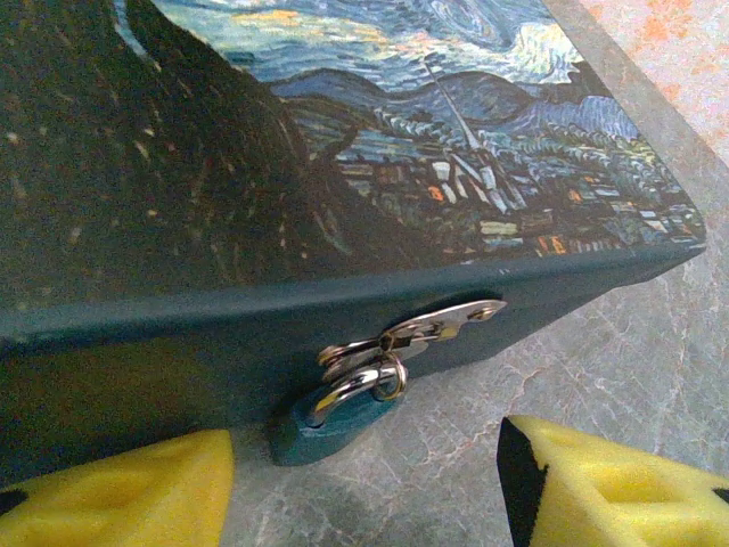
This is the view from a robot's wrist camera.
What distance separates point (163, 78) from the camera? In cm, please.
6.5 centimeters
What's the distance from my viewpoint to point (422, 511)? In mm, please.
119 millimeters
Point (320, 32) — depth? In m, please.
0.084 meters
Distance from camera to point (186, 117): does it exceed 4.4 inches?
no
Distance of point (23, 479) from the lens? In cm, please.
8.9 centimeters
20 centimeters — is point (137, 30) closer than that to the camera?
yes
